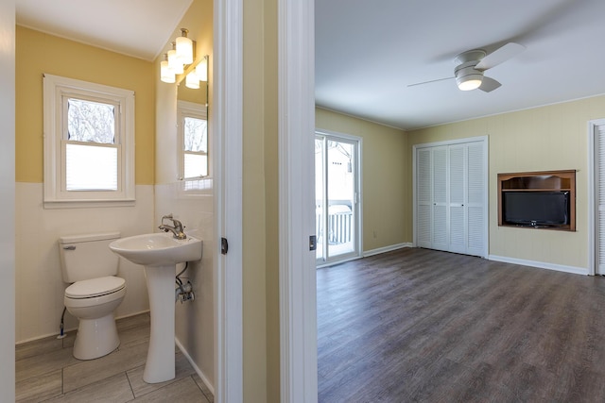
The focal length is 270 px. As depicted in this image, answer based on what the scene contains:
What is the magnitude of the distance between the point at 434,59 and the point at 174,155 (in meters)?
2.64

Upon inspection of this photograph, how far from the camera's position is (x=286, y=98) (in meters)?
1.02

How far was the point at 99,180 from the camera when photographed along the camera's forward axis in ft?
8.02

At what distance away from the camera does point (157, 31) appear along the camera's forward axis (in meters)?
2.20

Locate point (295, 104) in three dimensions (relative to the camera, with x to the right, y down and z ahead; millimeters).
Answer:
(-26, -362, 1019)

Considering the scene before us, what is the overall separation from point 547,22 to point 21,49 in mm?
4080

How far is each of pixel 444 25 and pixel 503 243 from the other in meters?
3.88

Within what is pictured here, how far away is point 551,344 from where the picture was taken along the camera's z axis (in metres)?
2.10

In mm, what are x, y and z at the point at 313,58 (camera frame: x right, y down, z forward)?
(43, -566, 1079)

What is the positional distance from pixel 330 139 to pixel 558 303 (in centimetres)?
346

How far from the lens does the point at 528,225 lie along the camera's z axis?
432 cm

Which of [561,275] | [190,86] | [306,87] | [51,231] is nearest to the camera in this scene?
[306,87]

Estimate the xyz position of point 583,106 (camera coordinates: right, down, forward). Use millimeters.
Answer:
(3972, -1348, 3871)

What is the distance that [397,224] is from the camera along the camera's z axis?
18.7ft

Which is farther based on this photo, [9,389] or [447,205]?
[447,205]

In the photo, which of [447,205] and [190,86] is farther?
[447,205]

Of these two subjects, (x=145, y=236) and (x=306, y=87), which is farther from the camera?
(x=145, y=236)

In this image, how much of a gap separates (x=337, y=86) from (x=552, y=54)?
212cm

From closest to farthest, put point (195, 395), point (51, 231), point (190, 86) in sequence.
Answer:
point (195, 395) < point (190, 86) < point (51, 231)

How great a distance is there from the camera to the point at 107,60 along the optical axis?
245 centimetres

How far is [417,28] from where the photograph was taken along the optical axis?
2244mm

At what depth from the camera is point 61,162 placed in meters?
2.26

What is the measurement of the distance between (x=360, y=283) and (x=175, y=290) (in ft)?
7.88
